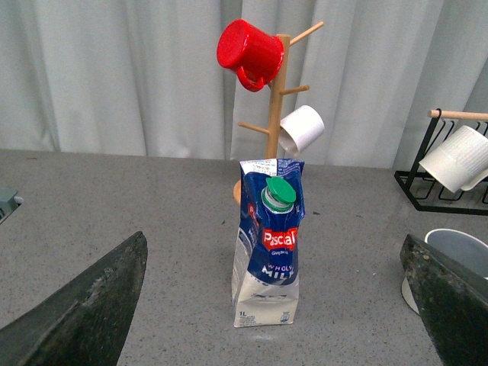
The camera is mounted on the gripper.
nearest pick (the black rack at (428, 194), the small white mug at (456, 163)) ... the small white mug
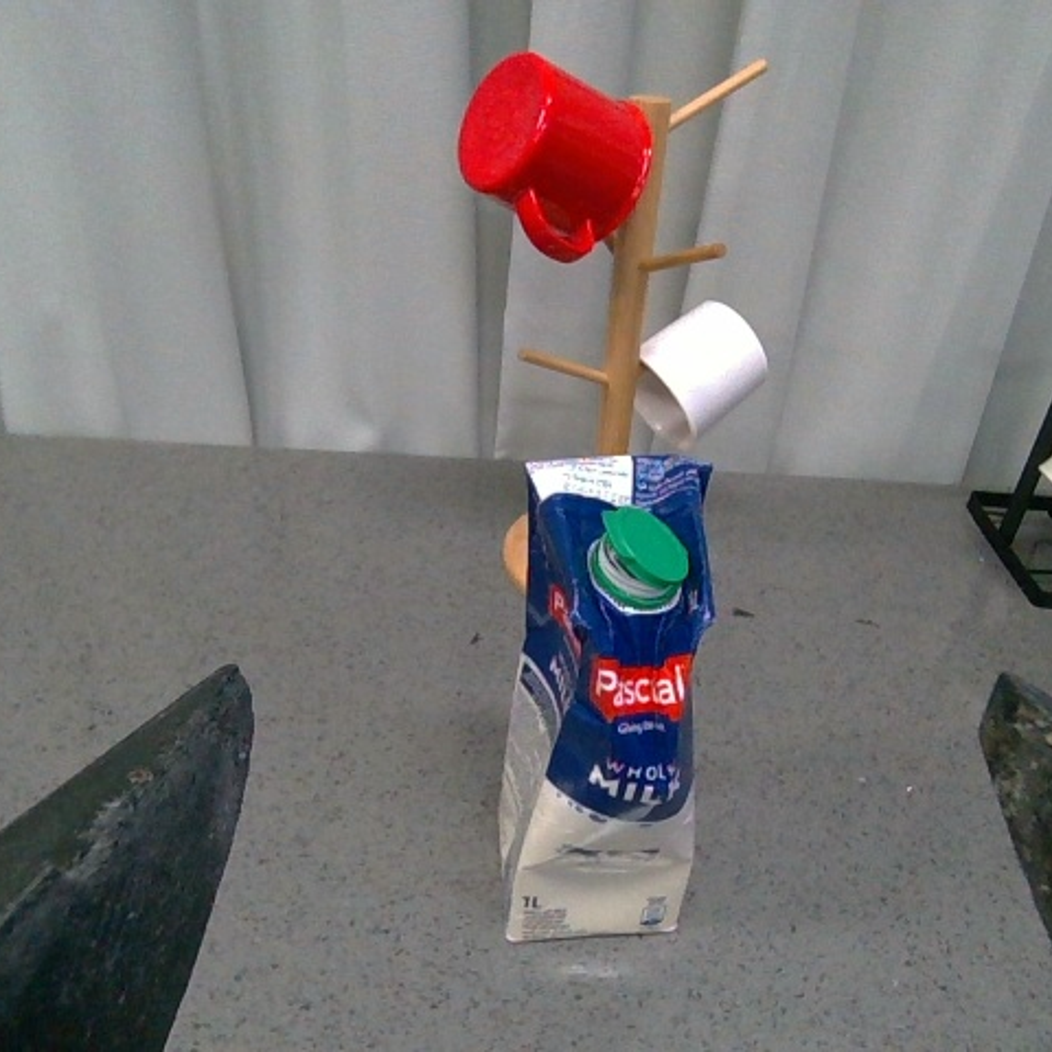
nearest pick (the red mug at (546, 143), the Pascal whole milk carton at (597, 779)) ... the Pascal whole milk carton
